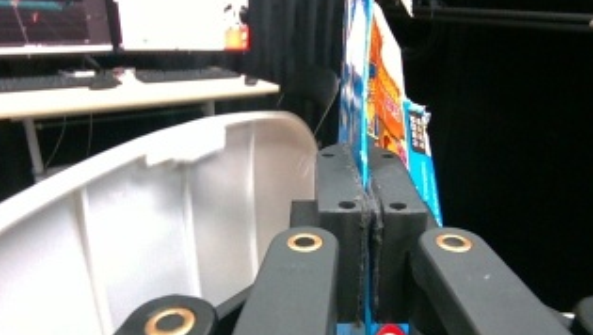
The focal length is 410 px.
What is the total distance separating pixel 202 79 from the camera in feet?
5.960

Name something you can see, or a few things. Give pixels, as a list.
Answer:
- thin carton wall [388, 85]

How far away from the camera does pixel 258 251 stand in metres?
0.168

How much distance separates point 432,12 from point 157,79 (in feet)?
3.622

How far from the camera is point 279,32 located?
241.5 cm

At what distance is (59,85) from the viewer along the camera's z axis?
154.8 cm

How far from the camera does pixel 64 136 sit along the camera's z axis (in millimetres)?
1910

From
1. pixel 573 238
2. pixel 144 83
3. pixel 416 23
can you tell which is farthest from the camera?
pixel 144 83

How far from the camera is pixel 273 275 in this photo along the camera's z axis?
0.067 meters

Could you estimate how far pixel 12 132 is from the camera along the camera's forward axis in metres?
1.758

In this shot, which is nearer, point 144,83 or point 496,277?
point 496,277

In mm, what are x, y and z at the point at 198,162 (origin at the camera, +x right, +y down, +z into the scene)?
(-30, -1, 128)

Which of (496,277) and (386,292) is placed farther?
(386,292)

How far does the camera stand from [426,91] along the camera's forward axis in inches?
56.29

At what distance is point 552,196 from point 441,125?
0.446 m

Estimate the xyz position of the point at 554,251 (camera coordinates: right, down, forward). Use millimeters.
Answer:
(722, 234, 1079)

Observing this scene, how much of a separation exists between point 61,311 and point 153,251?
0.092ft

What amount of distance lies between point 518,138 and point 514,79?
0.549 feet
